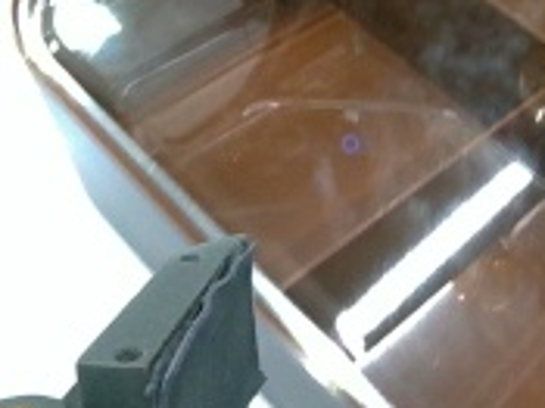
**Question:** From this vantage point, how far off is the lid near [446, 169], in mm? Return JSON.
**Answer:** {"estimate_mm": 209}

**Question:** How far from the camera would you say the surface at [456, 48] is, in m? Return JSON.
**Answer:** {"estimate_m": 0.24}

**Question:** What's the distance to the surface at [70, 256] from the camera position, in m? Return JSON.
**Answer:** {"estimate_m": 0.23}

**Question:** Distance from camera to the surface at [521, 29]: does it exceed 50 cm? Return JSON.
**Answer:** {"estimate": false}

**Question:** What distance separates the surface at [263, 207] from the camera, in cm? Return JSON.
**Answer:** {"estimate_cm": 23}

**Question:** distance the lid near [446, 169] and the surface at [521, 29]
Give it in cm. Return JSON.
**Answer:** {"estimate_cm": 5}

